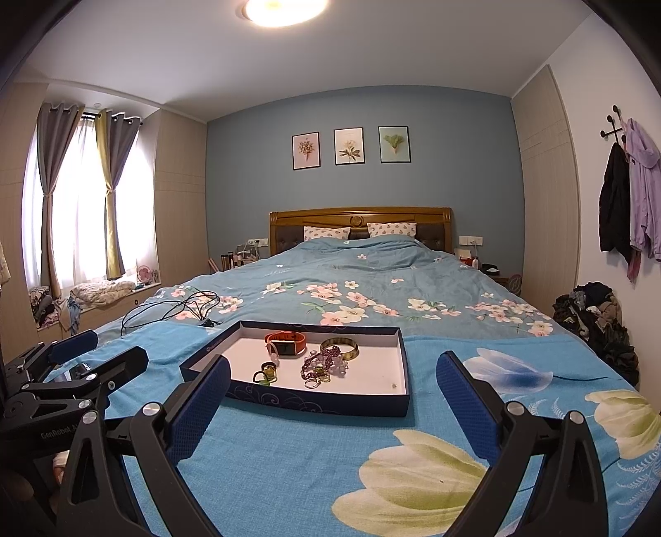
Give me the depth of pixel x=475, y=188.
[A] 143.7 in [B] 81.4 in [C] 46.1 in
[B]
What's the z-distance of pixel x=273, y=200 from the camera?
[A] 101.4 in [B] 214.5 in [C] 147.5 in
[A]
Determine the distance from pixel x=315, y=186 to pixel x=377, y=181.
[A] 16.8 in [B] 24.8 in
[B]
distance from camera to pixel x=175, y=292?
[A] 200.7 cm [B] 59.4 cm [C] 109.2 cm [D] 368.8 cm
[C]
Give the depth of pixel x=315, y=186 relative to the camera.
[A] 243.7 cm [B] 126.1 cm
[A]
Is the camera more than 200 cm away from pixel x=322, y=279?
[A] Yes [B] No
[B]
